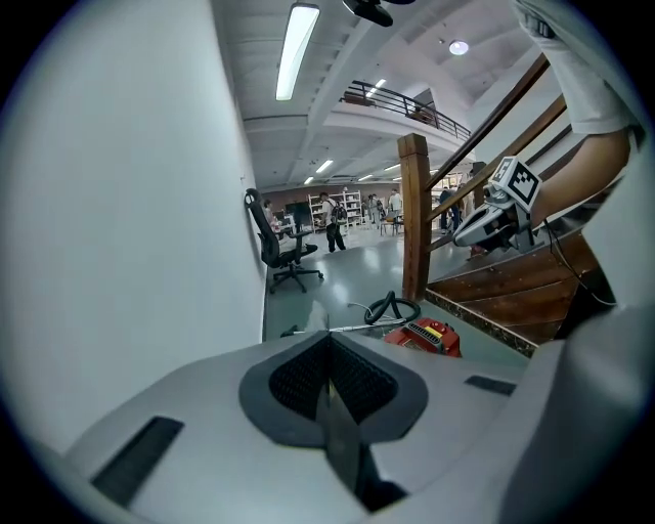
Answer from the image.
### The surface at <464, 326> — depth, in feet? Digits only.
2.7

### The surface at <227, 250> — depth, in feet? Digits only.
2.4

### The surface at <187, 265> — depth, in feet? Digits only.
1.1

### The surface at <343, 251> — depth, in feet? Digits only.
10.1

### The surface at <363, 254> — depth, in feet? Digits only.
8.9

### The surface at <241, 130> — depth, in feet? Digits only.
5.3

